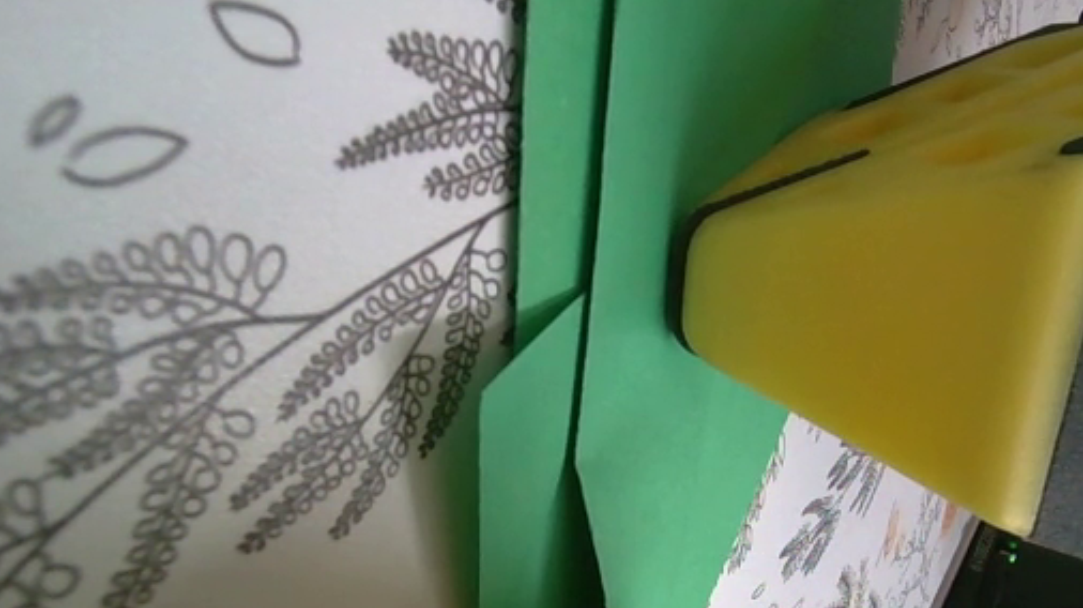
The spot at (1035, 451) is 4 cm above the work surface.
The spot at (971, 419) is 3 cm above the work surface.
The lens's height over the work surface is 5 cm.
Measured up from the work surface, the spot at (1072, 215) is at 4 cm.
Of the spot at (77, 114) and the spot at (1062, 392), the spot at (1062, 392) is higher.
